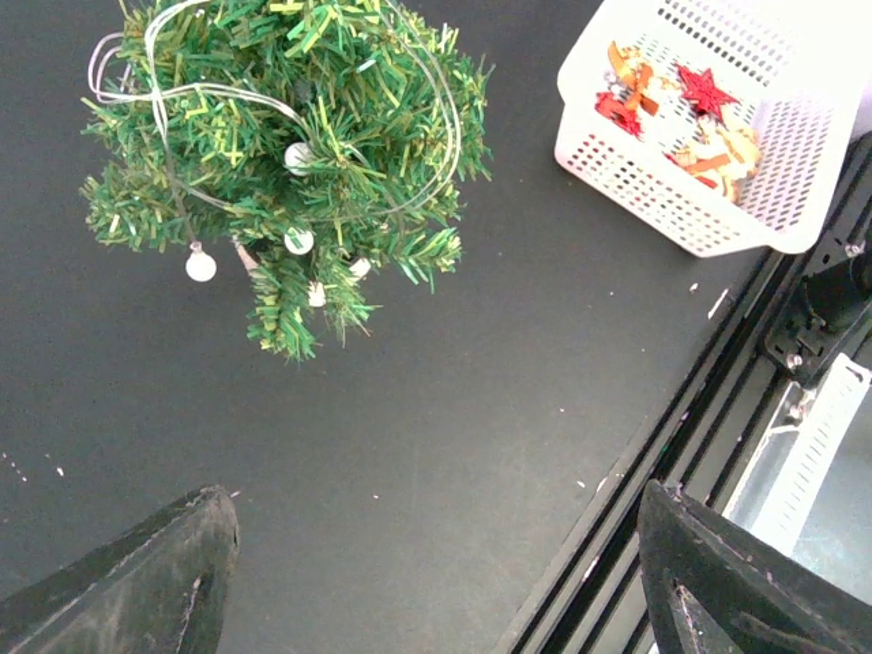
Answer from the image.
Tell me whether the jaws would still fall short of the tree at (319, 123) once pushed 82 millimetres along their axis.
Yes
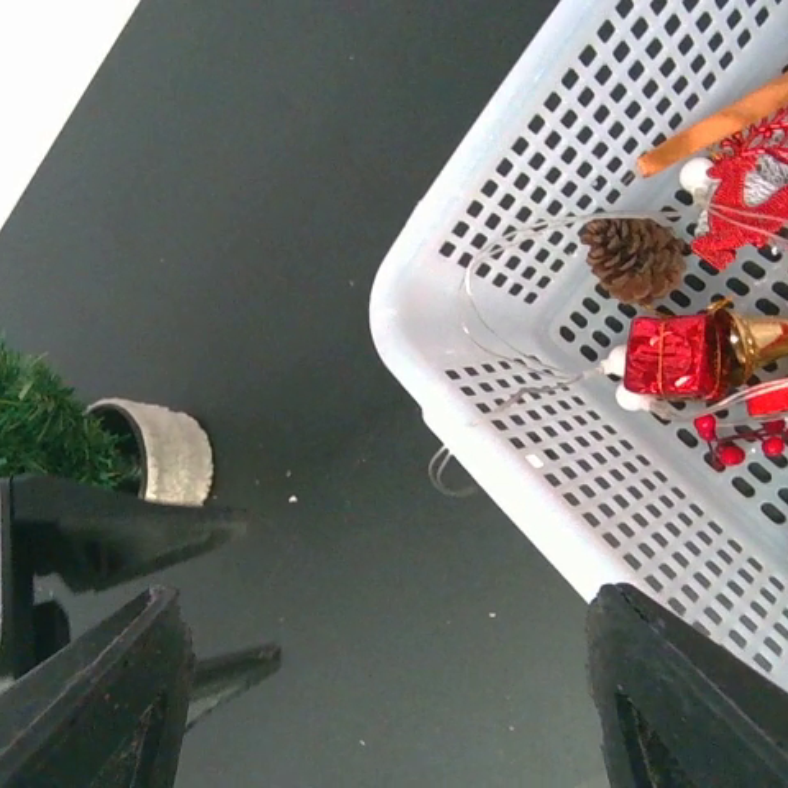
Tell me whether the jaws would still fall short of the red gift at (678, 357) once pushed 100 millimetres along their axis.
Yes
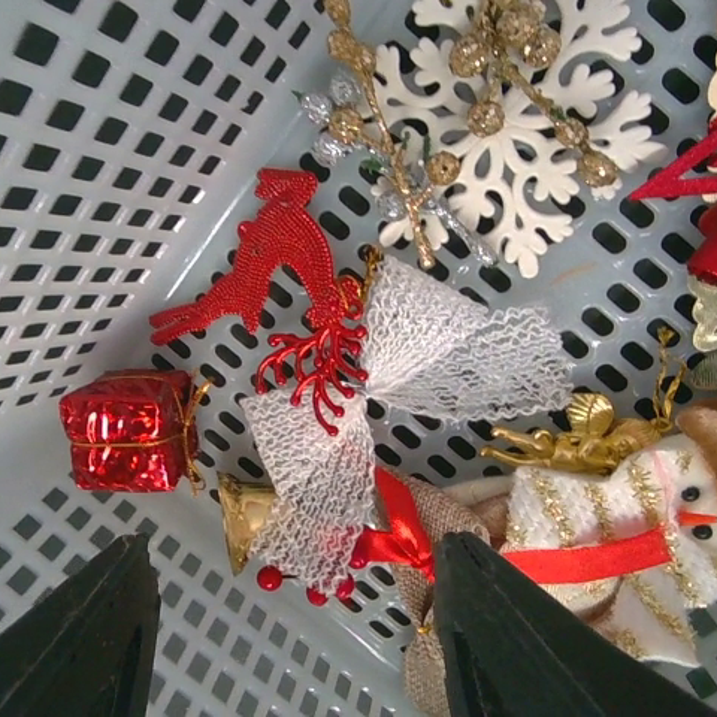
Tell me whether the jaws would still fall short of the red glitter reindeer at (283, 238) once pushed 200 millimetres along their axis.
No
